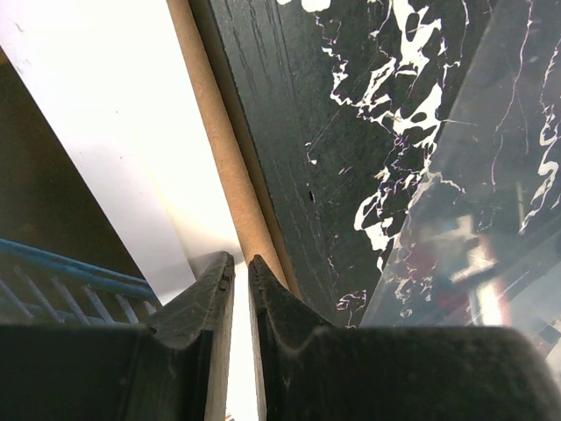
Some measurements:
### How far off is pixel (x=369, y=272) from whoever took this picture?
0.228 m.

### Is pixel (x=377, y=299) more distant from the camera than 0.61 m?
No.

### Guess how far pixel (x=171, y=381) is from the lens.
0.046 m.

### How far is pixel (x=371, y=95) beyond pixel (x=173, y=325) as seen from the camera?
0.071 m.

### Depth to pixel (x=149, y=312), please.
0.141 m.

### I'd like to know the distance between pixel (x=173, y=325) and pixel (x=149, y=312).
0.073 m.

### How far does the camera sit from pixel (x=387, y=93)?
0.151 m.

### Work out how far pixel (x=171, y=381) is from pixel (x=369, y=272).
0.194 m.

